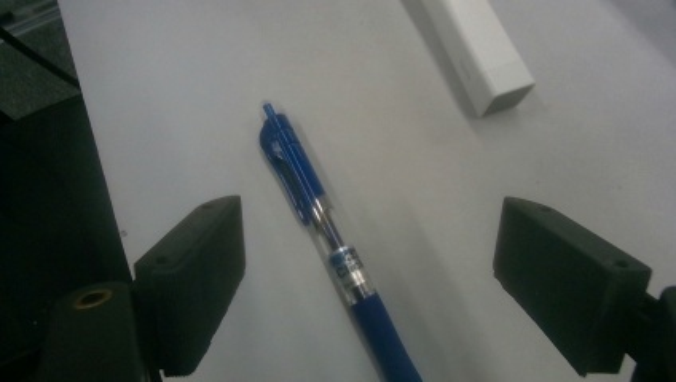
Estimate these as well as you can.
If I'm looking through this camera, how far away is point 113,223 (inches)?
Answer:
6.6 inches.
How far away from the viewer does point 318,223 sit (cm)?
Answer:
14.3 centimeters.
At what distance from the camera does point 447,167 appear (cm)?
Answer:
15.0 centimeters.
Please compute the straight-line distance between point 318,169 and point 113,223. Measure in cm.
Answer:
10.4 centimeters.
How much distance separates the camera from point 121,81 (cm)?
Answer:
17.5 centimeters.
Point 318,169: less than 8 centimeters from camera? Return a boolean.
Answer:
False
